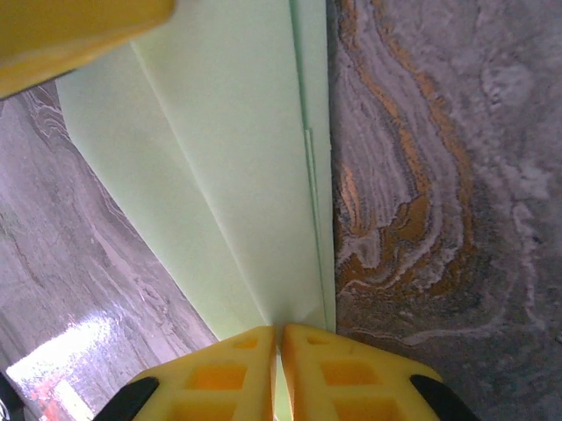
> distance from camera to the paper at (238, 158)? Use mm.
about 82 millimetres
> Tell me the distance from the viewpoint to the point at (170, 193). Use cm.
about 10.1 centimetres
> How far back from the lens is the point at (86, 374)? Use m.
about 0.185 metres
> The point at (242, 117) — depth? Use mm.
about 77 millimetres
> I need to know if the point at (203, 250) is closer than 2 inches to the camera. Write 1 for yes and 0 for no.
0
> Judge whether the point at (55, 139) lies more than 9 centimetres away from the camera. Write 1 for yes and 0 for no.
1
